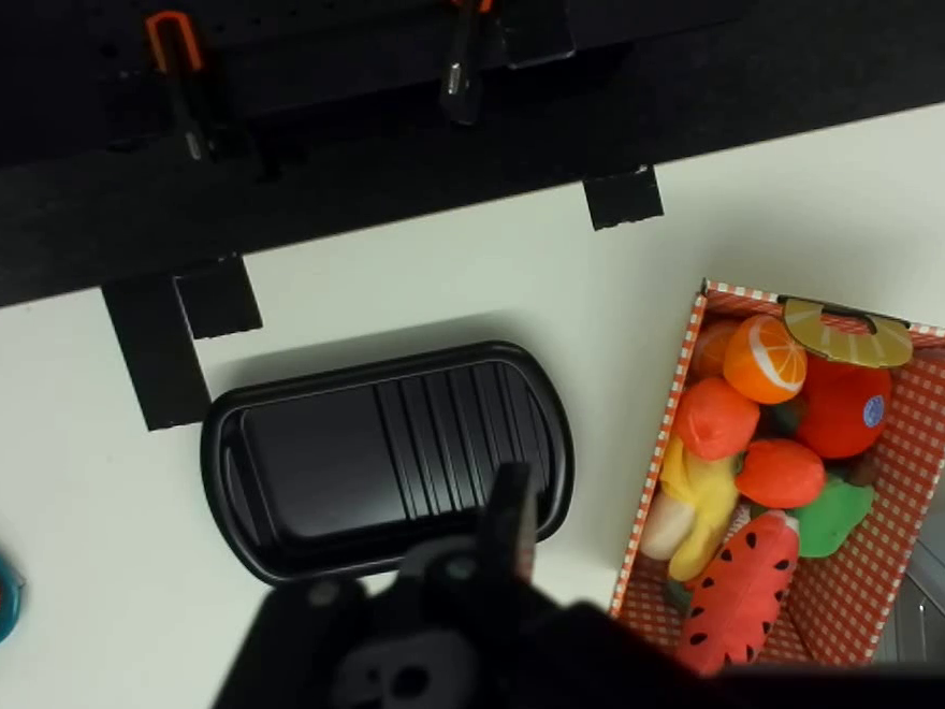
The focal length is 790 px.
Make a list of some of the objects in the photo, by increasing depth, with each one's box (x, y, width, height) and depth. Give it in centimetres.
- toy orange: [723, 315, 85, 90], 46.9 cm
- toy orange: [674, 377, 86, 84], 48.7 cm
- toy orange: [736, 439, 89, 69], 50.3 cm
- toy watermelon slice: [675, 510, 124, 165], 51.1 cm
- toy orange: [689, 319, 51, 60], 51.7 cm
- green toy pepper: [791, 460, 84, 98], 52.9 cm
- yellow toy banana: [659, 437, 80, 145], 52.9 cm
- black tray: [202, 342, 370, 242], 58.2 cm

